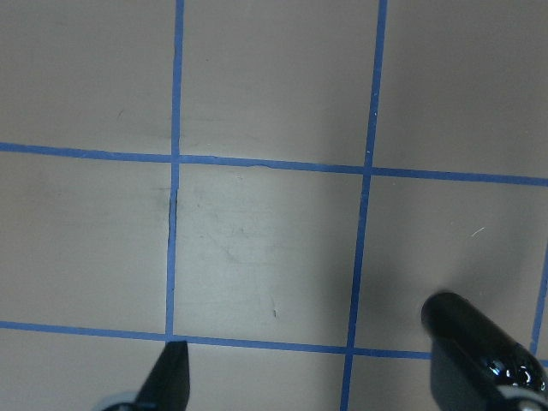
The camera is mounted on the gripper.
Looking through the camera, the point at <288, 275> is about 51 centimeters away.
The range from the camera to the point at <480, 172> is 49 centimeters.
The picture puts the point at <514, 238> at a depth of 50 centimeters.
